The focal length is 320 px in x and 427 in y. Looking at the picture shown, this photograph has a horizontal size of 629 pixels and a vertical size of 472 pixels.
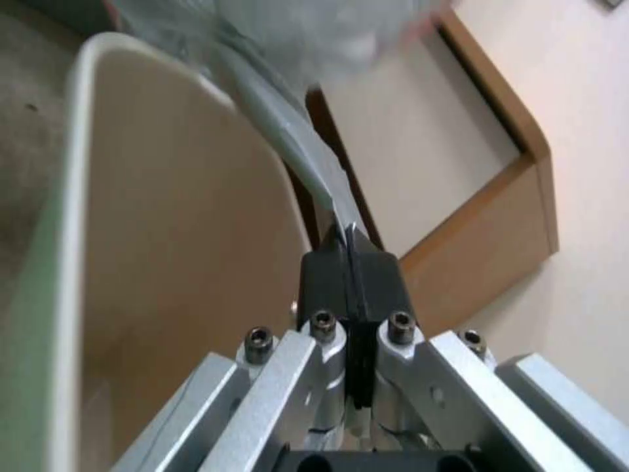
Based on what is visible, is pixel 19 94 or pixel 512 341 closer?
pixel 19 94

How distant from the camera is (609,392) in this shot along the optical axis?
473 millimetres

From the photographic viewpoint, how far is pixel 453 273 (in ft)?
1.332

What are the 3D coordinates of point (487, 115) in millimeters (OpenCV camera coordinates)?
(176, -92, 322)

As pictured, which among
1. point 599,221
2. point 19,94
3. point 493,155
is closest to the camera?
point 493,155

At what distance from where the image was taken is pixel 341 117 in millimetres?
451

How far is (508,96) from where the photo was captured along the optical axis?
0.978 feet

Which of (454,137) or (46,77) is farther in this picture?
(46,77)

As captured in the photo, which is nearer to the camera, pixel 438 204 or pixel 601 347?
pixel 438 204

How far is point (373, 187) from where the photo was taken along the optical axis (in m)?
0.402

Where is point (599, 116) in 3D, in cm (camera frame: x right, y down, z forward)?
(47.3, -14.9, 51.9)

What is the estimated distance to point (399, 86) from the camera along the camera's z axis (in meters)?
0.400

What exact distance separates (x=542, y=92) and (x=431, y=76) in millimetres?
351

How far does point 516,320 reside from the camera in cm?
55.5

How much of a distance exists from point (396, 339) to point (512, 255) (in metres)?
0.436

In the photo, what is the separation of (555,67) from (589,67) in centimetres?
4.8

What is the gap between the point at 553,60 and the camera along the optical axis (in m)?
0.571

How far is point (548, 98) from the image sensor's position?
1.867 feet

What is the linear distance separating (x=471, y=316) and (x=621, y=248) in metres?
0.234

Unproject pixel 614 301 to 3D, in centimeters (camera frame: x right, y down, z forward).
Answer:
(46.1, 7.5, 48.1)

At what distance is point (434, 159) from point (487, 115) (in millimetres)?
61

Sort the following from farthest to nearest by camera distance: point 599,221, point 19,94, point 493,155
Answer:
point 599,221 → point 19,94 → point 493,155

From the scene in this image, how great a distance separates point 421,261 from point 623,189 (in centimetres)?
40.2
